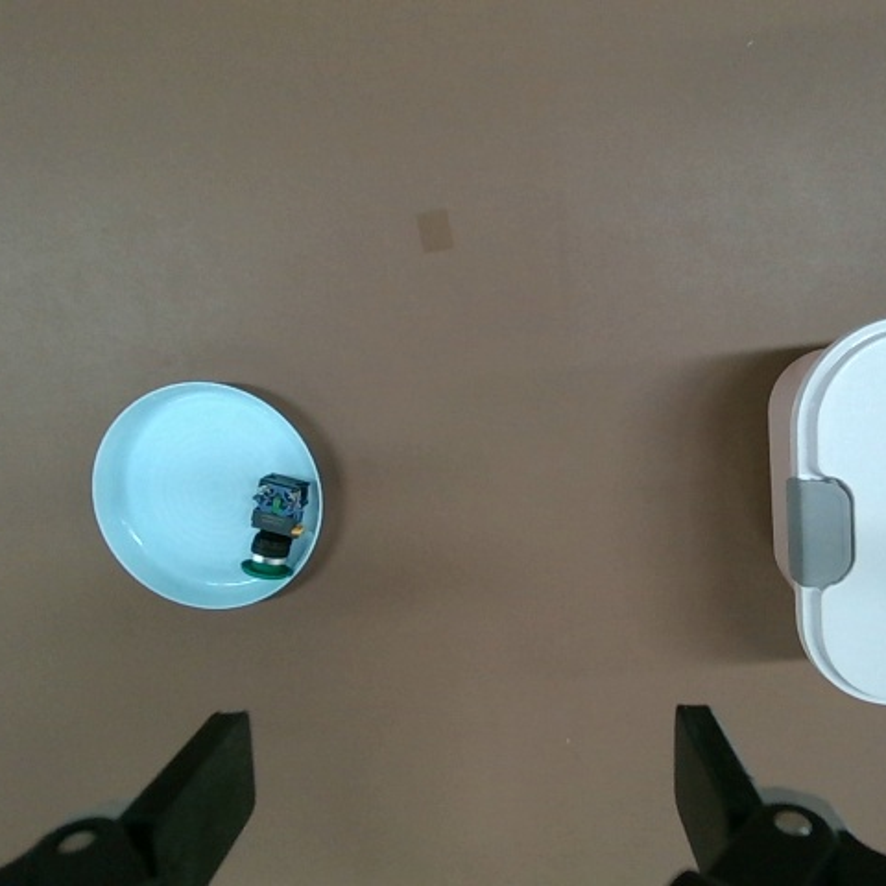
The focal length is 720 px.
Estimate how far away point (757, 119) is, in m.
0.520
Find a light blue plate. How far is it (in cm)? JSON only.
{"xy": [185, 456], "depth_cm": 57.7}
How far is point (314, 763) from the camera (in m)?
0.624
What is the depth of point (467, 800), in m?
0.624
